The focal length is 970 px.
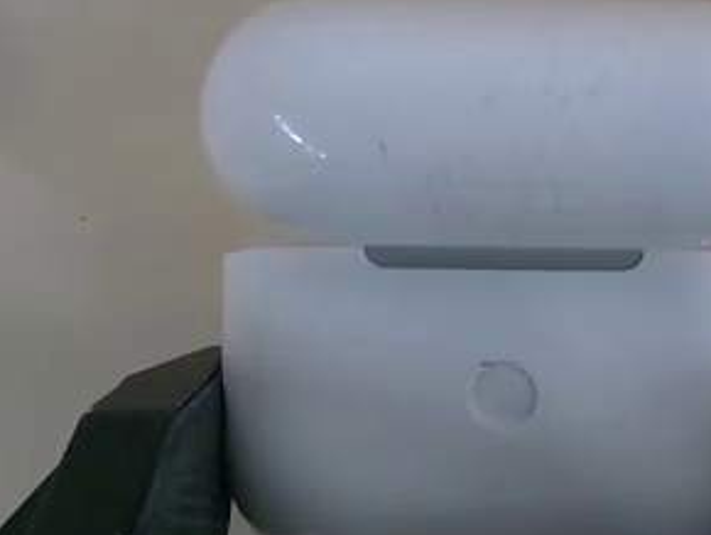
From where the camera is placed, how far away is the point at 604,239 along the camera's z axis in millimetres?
76

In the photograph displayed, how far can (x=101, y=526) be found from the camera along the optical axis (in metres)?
0.07

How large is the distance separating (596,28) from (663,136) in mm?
10

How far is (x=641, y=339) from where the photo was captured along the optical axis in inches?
3.20

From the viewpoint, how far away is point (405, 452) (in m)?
0.08

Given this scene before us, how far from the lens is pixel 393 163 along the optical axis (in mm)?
74

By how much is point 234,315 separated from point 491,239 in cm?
2.5

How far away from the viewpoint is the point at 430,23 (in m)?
0.08

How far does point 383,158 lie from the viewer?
7.4 cm

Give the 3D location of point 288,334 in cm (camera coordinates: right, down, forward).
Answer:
(-0.6, 0.6, 8.5)

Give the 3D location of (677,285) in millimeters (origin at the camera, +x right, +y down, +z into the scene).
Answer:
(28, 2, 82)

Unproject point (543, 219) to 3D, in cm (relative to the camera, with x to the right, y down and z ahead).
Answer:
(1.5, -0.4, 7.5)

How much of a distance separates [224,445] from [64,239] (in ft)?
0.13

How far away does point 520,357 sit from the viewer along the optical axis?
8.2 cm

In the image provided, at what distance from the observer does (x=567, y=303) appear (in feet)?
0.27

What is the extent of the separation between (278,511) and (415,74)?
4.0 centimetres
